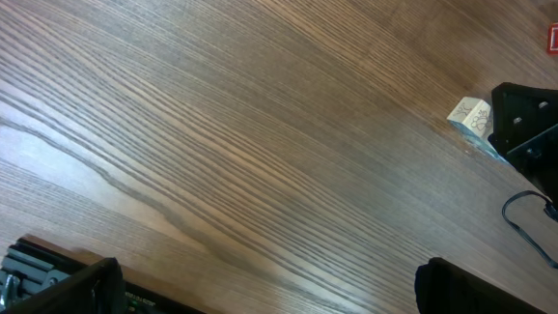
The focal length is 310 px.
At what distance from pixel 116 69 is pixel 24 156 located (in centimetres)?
13.7

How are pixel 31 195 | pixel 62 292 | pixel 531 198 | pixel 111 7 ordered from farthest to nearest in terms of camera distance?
pixel 531 198
pixel 31 195
pixel 111 7
pixel 62 292

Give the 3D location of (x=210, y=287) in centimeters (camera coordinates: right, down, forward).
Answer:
(-8.5, 16.3, 38.7)

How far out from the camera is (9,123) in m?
0.311

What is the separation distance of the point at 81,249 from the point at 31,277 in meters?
0.053

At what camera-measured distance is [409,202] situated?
1.246 ft

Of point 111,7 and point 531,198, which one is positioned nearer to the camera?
point 111,7

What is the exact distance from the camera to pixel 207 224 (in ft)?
1.190

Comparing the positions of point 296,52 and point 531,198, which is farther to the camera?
point 531,198

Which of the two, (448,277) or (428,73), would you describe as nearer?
(448,277)

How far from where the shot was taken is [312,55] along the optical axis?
321 mm

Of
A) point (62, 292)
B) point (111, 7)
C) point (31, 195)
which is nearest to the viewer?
point (62, 292)

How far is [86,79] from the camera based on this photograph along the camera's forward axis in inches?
12.10

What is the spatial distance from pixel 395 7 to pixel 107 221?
384mm

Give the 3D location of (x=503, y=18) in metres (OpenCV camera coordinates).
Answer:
(0.234, -0.144, 0.329)

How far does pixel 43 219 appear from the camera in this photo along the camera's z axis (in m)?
0.343

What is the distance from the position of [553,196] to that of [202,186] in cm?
31.7

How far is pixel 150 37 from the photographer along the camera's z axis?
0.992 feet

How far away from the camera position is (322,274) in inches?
15.63

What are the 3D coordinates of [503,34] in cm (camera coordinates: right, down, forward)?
(23.7, -13.0, 33.3)

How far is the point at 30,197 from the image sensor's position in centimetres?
33.4

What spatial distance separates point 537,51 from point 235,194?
366 mm

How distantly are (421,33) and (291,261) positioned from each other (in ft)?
0.969
